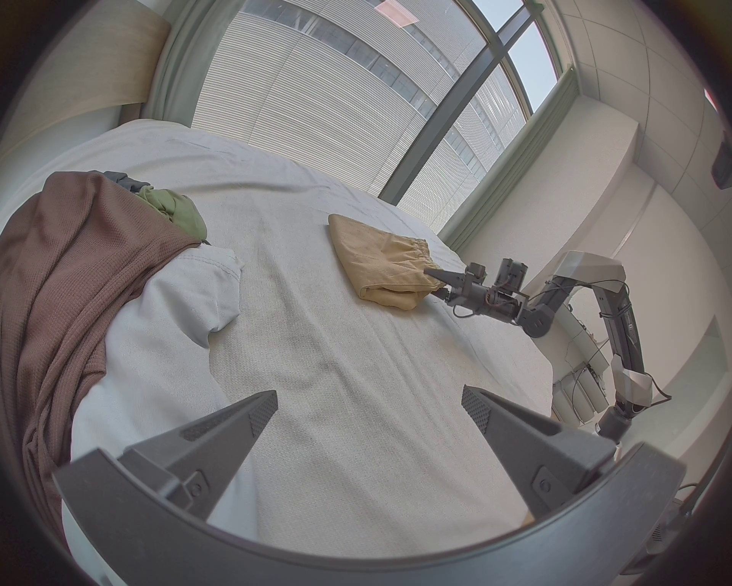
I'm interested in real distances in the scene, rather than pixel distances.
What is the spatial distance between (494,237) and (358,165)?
57.80 inches

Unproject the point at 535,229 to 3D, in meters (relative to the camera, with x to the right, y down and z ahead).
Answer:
(1.580, -0.601, 1.436)

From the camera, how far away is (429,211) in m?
1.632

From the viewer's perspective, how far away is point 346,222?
0.453m

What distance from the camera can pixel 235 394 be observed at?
0.135m

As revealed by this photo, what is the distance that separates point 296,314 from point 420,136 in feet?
4.986

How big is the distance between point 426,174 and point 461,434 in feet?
5.267

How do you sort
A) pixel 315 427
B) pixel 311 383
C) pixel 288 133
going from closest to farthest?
pixel 315 427 → pixel 311 383 → pixel 288 133

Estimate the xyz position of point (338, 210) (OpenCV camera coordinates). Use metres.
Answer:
(-0.084, -0.261, 0.584)

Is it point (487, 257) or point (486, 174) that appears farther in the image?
point (487, 257)

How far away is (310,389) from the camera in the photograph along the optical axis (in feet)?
0.577

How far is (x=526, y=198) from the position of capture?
1463 millimetres

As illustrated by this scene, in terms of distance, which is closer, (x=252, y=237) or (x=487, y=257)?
(x=252, y=237)

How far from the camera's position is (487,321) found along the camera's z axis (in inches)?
23.57

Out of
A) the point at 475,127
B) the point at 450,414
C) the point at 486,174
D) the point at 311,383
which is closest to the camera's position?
the point at 311,383

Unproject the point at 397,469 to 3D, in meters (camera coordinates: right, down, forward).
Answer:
(0.031, 0.171, 0.152)

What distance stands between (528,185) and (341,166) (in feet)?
5.876

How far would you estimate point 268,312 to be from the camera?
21.1 centimetres

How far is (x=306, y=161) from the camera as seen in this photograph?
98.6cm

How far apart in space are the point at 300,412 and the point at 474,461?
240 mm

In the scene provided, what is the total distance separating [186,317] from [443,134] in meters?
1.619

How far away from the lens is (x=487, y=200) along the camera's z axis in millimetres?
1546

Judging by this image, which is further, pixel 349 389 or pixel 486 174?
pixel 486 174
